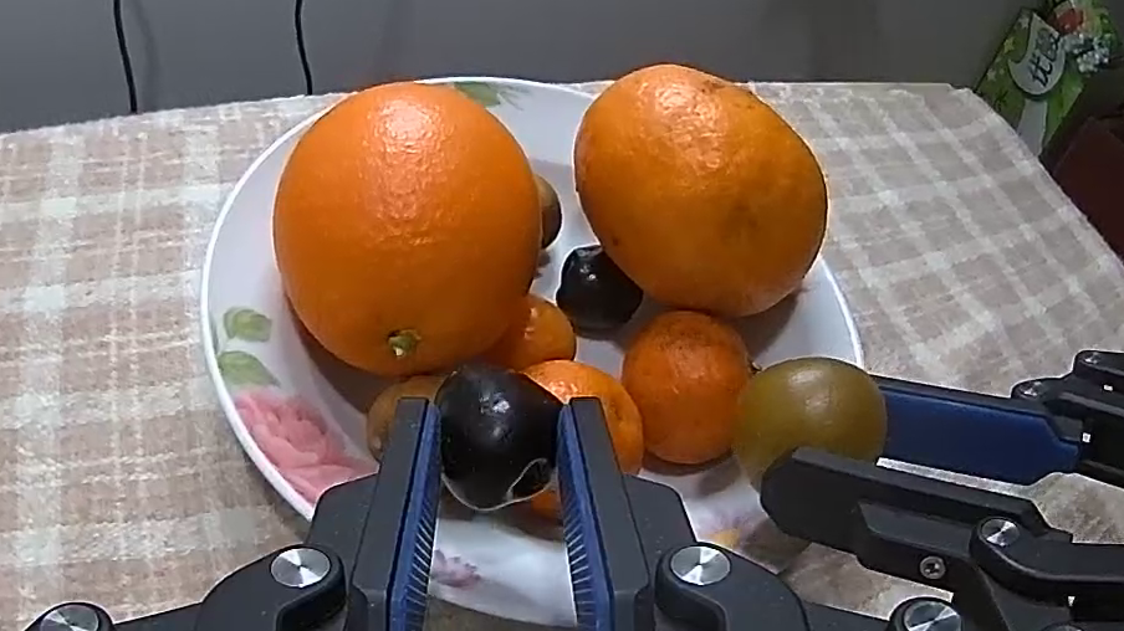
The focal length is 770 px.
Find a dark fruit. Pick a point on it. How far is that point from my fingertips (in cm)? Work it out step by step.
Where the fingertips would meet: pixel (498, 424), depth ≈ 13.1 cm
Dark fruit: pixel (496, 436), depth ≈ 12.0 cm
Forward = object depth - fingertip depth = 12.0 - 13.1 = -1.1 cm
Right of the fingertips ≈ 0.0 cm
Down from the fingertips ≈ -0.1 cm
Straight-line distance = √(forward² + right² + down²) = √((-1.1)² + 0.0² + (-0.1)²) = 1.1 cm
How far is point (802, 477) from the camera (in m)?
0.13
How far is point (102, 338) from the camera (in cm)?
19.0
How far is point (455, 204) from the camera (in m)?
0.16
